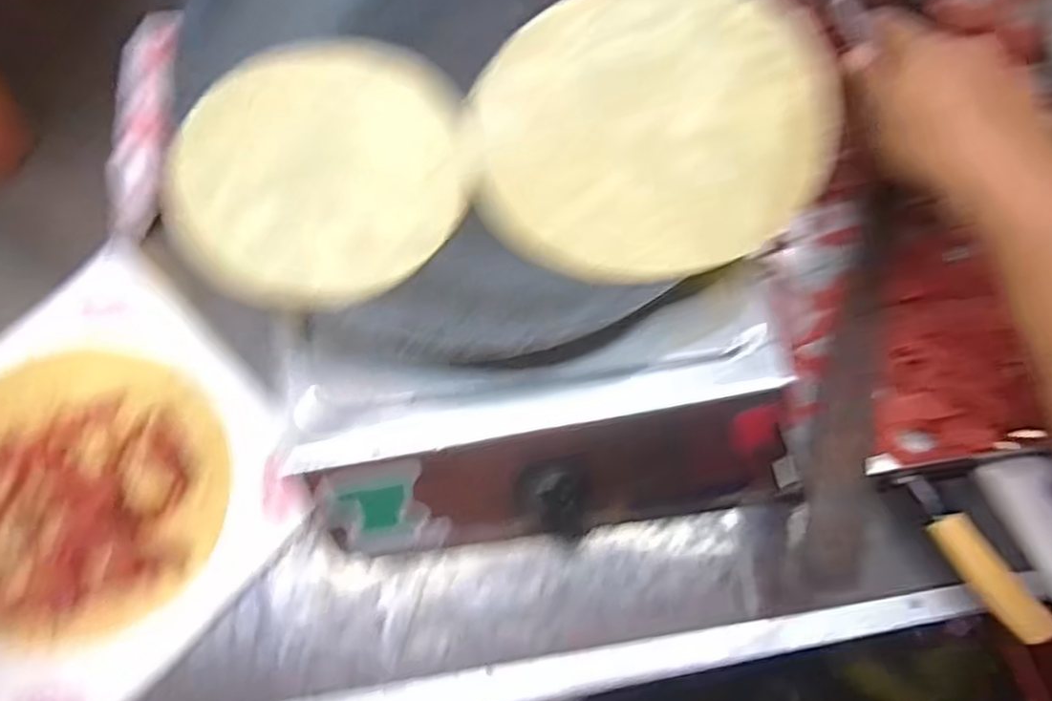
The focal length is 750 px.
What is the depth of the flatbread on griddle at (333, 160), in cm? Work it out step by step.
Endpoints: (162, 176), (470, 176)
Actual size ≈ 16.5 cm
Size in the image = 470 - 162 = 308 px
Depth = focal length × actual size / size in the image = 750 × 16.5 / 308 = 40.2 cm
